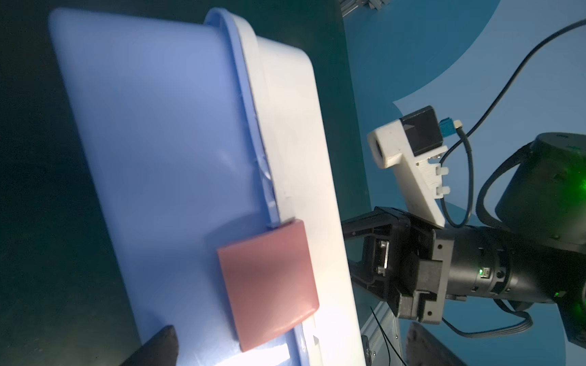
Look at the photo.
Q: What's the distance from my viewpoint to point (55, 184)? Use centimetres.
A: 16.8 centimetres
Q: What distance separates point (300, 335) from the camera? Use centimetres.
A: 11.6 centimetres
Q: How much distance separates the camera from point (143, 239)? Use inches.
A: 3.6 inches
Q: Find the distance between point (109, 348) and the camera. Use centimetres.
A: 17.6 centimetres
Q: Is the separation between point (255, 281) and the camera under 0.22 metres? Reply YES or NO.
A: YES
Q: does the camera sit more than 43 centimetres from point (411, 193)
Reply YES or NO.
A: NO
